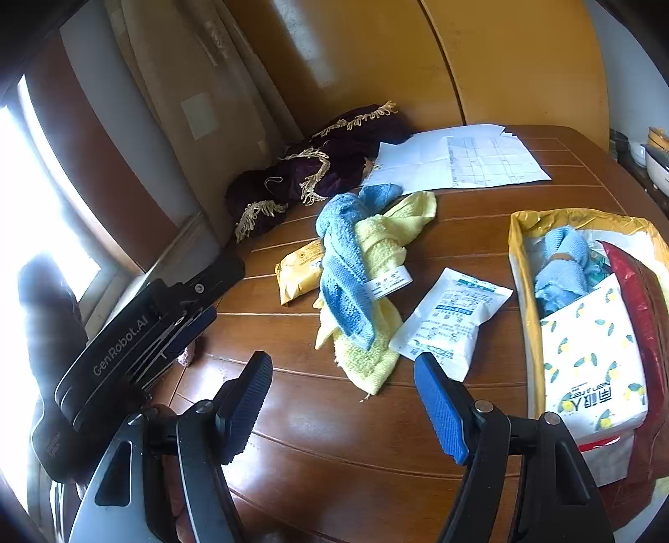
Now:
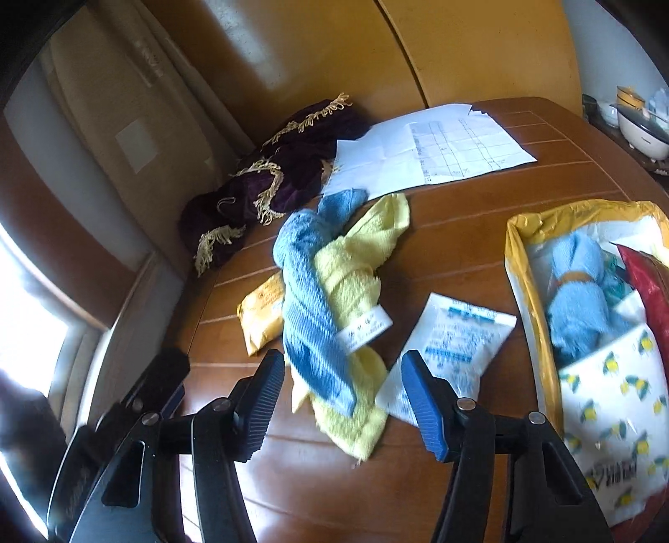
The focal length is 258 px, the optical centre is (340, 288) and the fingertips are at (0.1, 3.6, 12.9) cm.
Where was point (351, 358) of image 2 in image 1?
[375, 304]
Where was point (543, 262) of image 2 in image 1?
[538, 250]
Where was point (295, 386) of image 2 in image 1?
[322, 327]
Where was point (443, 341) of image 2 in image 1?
[450, 301]
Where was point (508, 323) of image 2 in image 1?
[505, 294]
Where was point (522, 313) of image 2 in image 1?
[517, 285]
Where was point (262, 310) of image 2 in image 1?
[301, 266]
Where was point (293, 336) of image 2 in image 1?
[330, 281]
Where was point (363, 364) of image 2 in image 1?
[383, 312]
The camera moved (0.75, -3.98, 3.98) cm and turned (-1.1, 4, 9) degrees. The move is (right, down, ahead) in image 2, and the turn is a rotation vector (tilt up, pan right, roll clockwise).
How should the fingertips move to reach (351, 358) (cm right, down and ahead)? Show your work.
Same point in image 1: (375, 304)
Lens distortion: small
Without the rotation = (375, 304) rotated by (1.1, -4, -9) degrees = (359, 295)
Parallax in y = 295 - 358 = -63 px
Pixels from centre = 295 - 288 = 7 px
Depth = (focal length * move down - pixels from centre * move ahead) / parallax = (258 * (-3.98) - 7 * 3.98) / (-63) = (-1026.84 - 27.86) / (-63) = -1054.7 / (-63) = 16.7 cm
Right of the camera = (x - centre x) * depth / focal length = (351 - 340) * 16.7 / 258 = 0.7 cm
Down from the camera = (y - centre y) * depth / focal length = (358 - 288) * 16.7 / 258 = 4.5 cm
Offset = (right, down, depth) - fingertips = (0.7, 4.5, 16.7) - (0.1, 3.6, 12.9) = (0.6, 0.9, 3.8) cm
Between the fingers? no
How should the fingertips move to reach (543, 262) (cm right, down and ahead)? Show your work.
Same point in image 1: (538, 250)
Lens distortion: too large to triangulate
Depth ≈ 12.8 cm
Right of the camera ≈ 13.0 cm
Down from the camera ≈ -1.7 cm
Offset = (right, down, depth) - fingertips = (13.0, -1.7, 12.8) - (0.1, 3.6, 12.9) = (12.9, -5.3, -0.1) cm
Between the fingers? no
